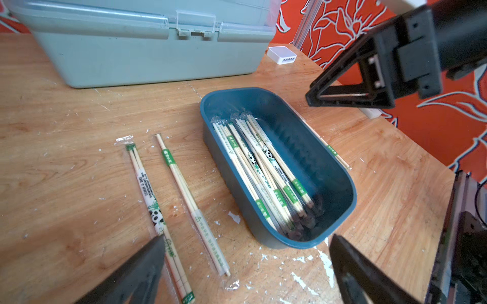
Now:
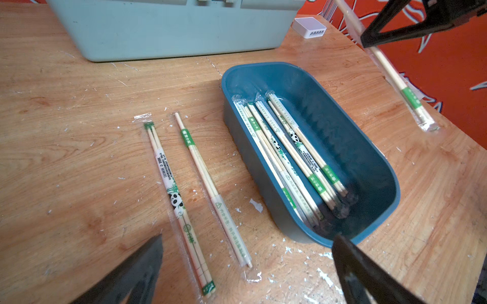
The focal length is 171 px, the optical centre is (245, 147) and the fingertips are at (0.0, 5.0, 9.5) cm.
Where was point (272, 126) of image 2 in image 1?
[248, 144]
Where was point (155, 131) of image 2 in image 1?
[137, 152]
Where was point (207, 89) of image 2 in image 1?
[187, 111]
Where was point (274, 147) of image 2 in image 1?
[250, 163]
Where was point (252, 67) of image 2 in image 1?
[229, 92]
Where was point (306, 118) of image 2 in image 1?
[279, 135]
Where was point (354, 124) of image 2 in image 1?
[319, 140]
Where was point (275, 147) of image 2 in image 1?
[251, 162]
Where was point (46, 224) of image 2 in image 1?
[22, 248]
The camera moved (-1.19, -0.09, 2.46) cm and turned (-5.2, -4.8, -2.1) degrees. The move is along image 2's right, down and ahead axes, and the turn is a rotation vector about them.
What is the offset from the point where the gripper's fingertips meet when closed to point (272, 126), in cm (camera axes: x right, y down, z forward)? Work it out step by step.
Same point in image 1: (248, 144)
Lens distortion: small
With the camera's turn undone = (248, 144) rotated by (5.2, 4.8, 2.1) degrees = (263, 129)
Shift in x = 263 - 272 = -9 px, too small to triangulate
Estimated depth ≈ 27.9 cm
Right of the camera ≈ 4.3 cm
Down from the camera ≈ -3.2 cm
Offset = (right, down, depth) - fingertips = (4.3, -3.2, 27.9) - (0.0, 5.0, 9.5) = (4.3, -8.2, 18.4) cm
Between the fingers? no
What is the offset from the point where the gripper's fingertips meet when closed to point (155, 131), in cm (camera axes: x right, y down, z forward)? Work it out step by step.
Same point in image 1: (137, 152)
Lens distortion: small
With the camera's turn undone = (137, 152) rotated by (5.2, 4.8, 2.1) degrees = (156, 133)
Shift in y = 133 - 131 = 2 px, too small to triangulate
Estimated depth ≈ 22.8 cm
Right of the camera ≈ -12.1 cm
Down from the camera ≈ -2.0 cm
Offset = (right, down, depth) - fingertips = (-12.1, -2.0, 22.8) - (0.0, 5.0, 9.5) = (-12.1, -7.0, 13.3) cm
Between the fingers? no
